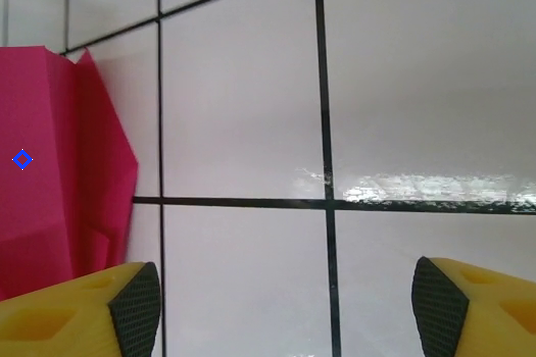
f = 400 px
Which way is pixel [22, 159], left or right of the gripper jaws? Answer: left
